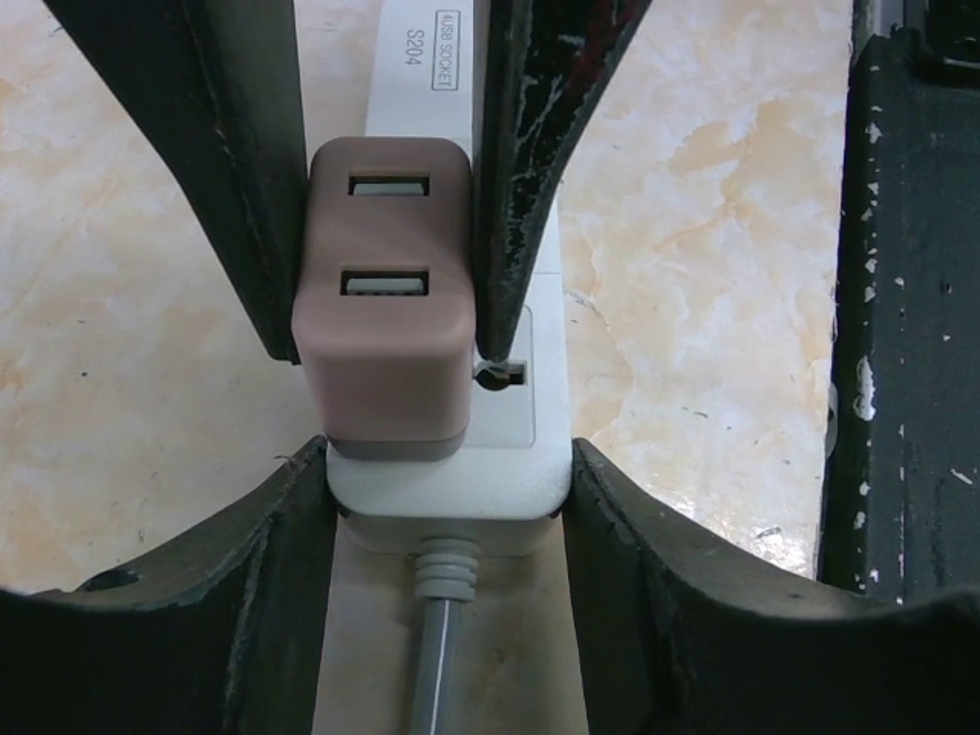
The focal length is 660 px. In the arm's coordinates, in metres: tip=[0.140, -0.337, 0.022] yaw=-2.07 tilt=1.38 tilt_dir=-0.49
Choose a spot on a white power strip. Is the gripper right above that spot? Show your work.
White power strip: at (481, 496)
Spot straight below the gripper: (450, 453)
Offset right in the image: about 0.007 m
Offset up in the image: about -0.017 m
Image right, in the arm's axes = (cos(yaw), sin(yaw)) = (cos(-2.07), sin(-2.07)) = (-0.479, -0.878)
Image up, in the arm's axes = (-sin(yaw), cos(yaw)) = (0.878, -0.479)
Move = offset right * image right + offset up * image up = 0.007 * (-0.479, -0.878) + (-0.017) * (0.878, -0.479) = (-0.018, 0.002) m
New position = tip + move = (0.140, -0.337) + (-0.018, 0.002) = (0.122, -0.335) m
Length of the move = sqrt((-0.018)^2 + 0.002^2) = 0.018 m
Lined up (within 0.02 m)? 0.018 < 0.02, so yes
